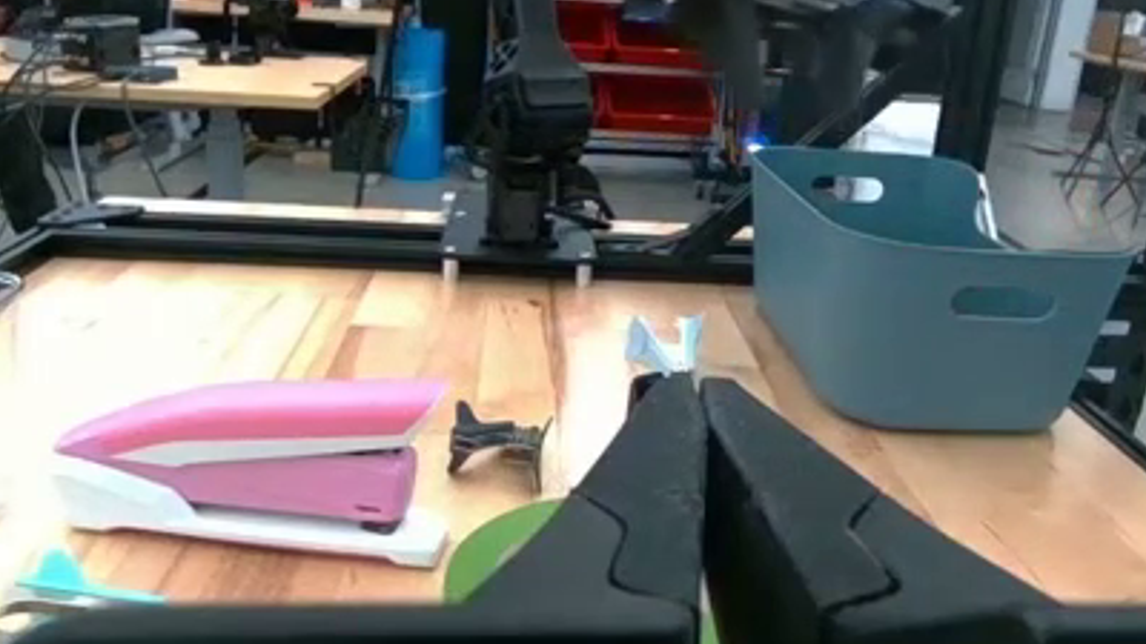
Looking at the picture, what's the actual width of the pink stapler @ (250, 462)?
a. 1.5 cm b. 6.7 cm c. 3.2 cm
b
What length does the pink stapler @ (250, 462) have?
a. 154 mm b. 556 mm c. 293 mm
a
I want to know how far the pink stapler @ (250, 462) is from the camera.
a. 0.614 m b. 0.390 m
b
